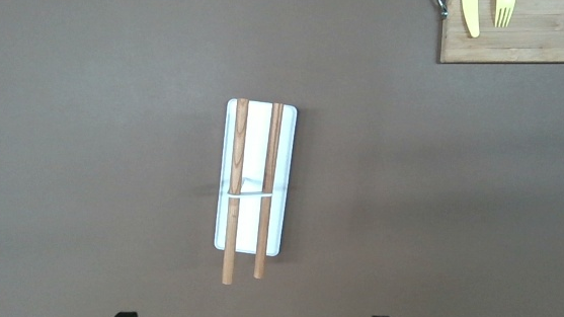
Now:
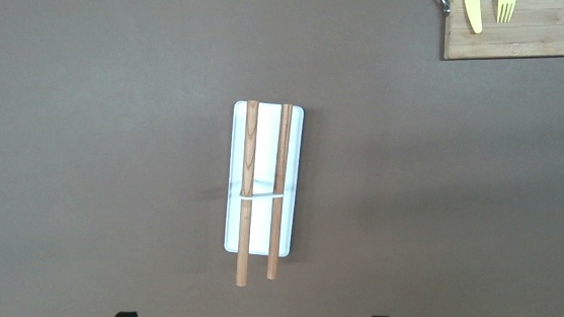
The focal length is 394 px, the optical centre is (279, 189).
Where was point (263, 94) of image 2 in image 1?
[257, 93]
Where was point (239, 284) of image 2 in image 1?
[225, 282]
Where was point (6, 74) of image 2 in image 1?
[2, 65]
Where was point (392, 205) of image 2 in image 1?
[384, 208]
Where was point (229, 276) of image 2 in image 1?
[216, 274]
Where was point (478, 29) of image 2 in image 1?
[475, 33]
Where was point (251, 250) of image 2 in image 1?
[238, 248]
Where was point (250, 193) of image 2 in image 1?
[238, 192]
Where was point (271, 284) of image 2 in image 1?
[258, 283]
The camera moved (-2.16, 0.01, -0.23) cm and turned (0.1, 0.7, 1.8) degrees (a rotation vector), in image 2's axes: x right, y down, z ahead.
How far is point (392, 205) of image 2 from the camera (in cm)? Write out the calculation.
Match in image 1: (384, 208)
Lens distortion: small
With the camera's turn undone = (384, 208) rotated by (-0.1, -0.7, -1.8) degrees = (379, 205)
Parallax in x = 379 - 392 = -13 px
Pixels from centre = 379 - 279 = 100 px
Depth = (focal length · move right - pixels from centre · move ahead) / parallax = (394 · (-2.16) - 100 · (-0.23)) / (-13) = (-851.04 - (-23)) / (-13) = -828.04 / (-13) = 63.7 cm
